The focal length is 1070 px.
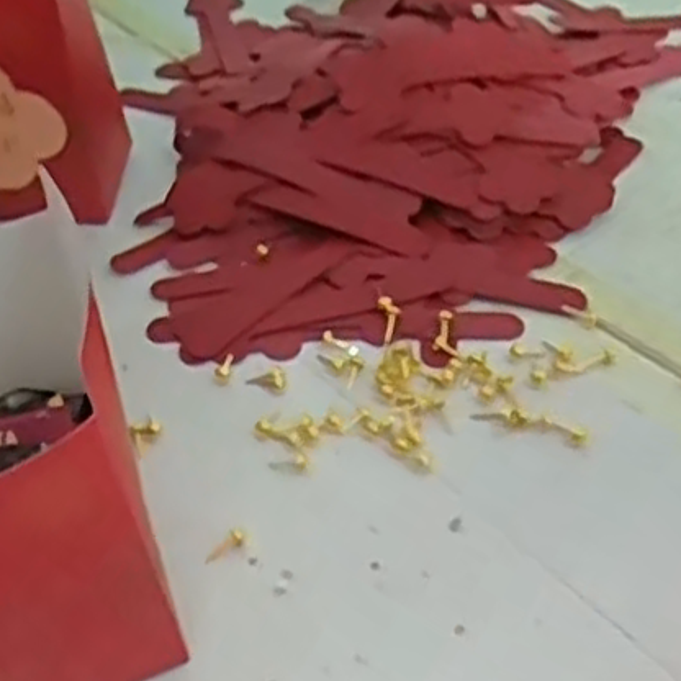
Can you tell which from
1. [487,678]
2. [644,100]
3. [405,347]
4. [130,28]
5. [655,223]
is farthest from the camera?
[130,28]

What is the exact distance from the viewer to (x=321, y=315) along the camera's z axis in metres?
0.49

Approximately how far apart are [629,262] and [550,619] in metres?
0.19

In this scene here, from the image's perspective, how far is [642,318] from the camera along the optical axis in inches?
19.15

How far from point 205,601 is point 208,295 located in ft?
0.56

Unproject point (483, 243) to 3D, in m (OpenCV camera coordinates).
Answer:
(0.067, -0.046, 0.520)

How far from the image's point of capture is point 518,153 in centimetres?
54.2

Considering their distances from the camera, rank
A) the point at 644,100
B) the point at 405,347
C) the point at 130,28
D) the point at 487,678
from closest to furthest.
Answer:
the point at 487,678 → the point at 405,347 → the point at 644,100 → the point at 130,28

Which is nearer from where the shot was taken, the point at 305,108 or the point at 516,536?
the point at 516,536

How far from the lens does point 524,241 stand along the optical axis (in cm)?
52.1

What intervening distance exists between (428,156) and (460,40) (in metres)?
0.08

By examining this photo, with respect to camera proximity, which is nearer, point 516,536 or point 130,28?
point 516,536

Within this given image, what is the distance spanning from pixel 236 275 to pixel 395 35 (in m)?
0.17

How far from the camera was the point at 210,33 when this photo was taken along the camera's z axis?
2.206 feet

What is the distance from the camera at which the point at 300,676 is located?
0.37 m

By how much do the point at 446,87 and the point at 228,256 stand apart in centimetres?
14.0

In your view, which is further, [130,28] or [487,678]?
[130,28]

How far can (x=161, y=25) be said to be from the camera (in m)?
0.69

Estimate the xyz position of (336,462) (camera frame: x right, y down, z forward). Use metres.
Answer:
(-0.002, 0.050, 0.436)

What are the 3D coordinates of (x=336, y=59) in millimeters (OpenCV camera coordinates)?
(-3, -147, 579)

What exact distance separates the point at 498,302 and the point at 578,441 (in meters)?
0.08

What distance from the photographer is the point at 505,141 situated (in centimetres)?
54.2

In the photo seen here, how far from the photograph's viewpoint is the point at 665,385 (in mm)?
462
